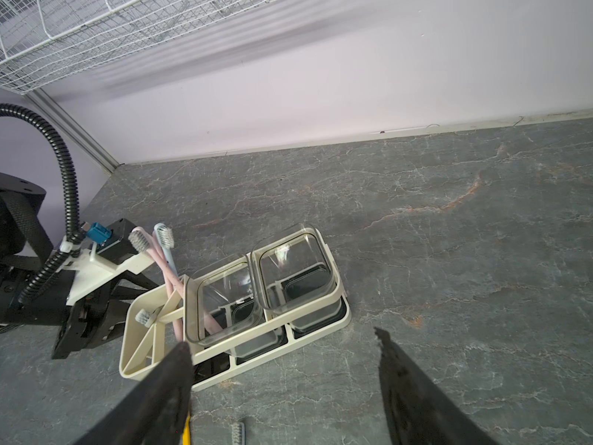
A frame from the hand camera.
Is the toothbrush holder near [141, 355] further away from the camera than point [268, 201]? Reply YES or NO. NO.
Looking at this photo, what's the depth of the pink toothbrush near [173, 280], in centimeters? About 26.1cm.
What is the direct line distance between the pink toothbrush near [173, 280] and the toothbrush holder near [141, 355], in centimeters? About 7.8cm.
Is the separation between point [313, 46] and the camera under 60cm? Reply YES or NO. YES.
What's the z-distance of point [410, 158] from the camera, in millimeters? About 427mm.
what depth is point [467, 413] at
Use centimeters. About 24.4cm.
